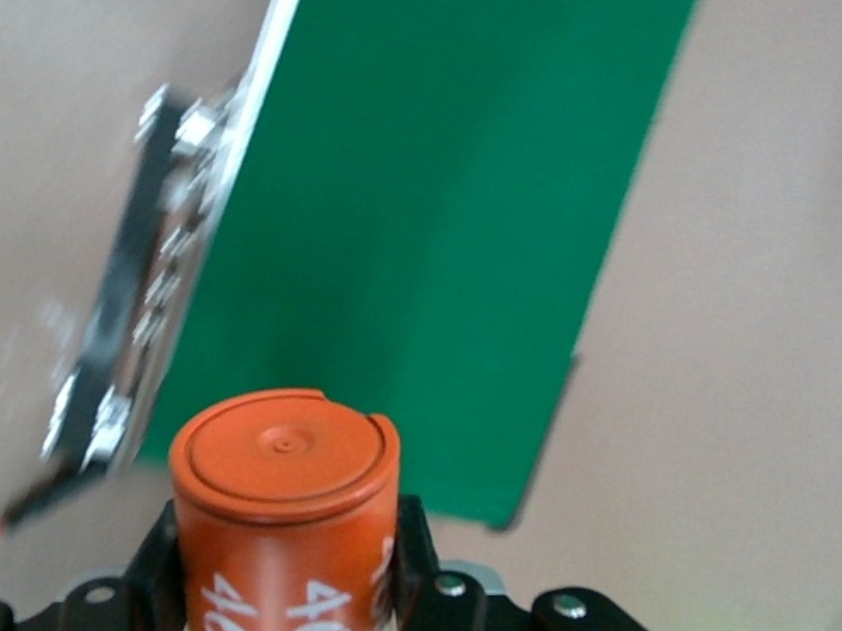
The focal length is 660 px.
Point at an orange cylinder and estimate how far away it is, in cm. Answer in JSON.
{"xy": [286, 475], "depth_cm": 13.2}
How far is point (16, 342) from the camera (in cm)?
25.5
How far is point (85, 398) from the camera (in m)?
0.20
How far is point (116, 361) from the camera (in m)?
0.21
